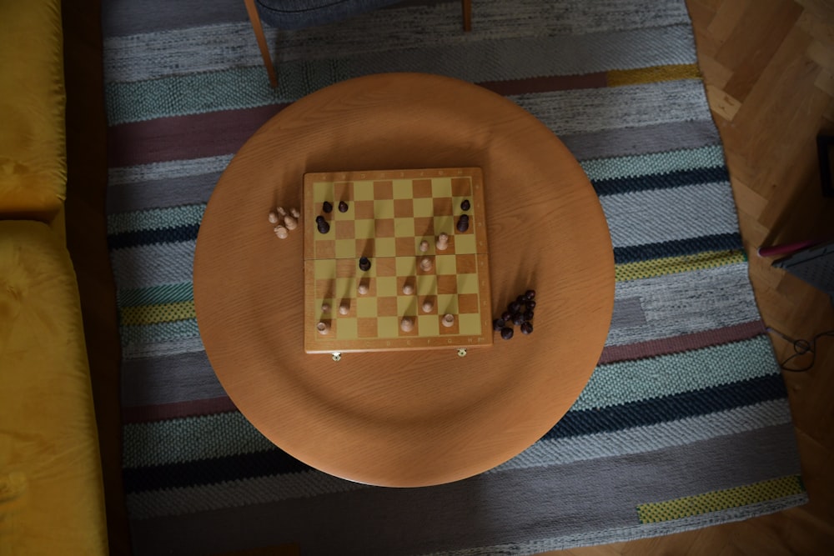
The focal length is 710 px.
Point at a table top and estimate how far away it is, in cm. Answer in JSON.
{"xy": [407, 387], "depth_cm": 146.0}
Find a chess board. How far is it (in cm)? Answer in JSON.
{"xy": [394, 261], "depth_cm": 151.7}
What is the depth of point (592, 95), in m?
2.070
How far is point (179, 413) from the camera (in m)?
1.834
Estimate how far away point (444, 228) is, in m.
1.536
